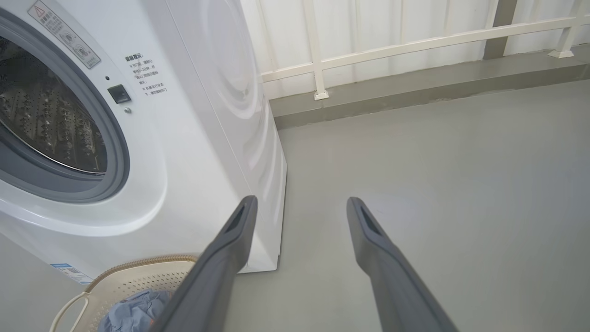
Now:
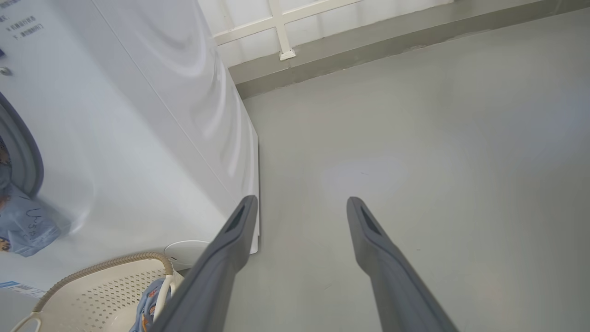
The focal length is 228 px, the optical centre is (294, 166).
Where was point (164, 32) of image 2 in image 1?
[232, 86]
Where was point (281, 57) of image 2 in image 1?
[315, 97]
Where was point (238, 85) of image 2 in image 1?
[276, 117]
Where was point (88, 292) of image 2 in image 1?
[129, 283]
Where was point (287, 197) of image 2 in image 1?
[307, 225]
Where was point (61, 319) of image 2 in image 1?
[103, 303]
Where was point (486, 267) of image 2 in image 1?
[486, 317]
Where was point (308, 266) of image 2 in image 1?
[320, 291]
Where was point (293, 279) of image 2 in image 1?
[305, 301]
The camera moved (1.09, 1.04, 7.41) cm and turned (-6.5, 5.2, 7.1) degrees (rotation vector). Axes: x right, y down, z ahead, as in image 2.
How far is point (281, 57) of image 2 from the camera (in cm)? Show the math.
Match in image 1: (315, 97)
Lens distortion: small
Without the rotation = (315, 97) rotated by (6.5, -5.2, -7.1) degrees = (284, 67)
Parallax in y = 67 − 57 = 10 px
Pixels from centre = 67 − 166 = -99 px
Depth = (focal length × move down − pixels from centre × move ahead) / parallax = (228 × 1.04 − (-99) × 7.41) / 10 = (237.12 − (-733.59)) / 10 = 970.71 / 10 = 97.1 cm
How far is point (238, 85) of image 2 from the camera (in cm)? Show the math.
Match in image 1: (276, 117)
Lens distortion: small
Without the rotation = (276, 117) rotated by (6.5, -5.2, -7.1) degrees = (246, 92)
Parallax in x = 246 − 238 = 8 px, too small to triangulate
Depth by eye ≈ 92.6 cm
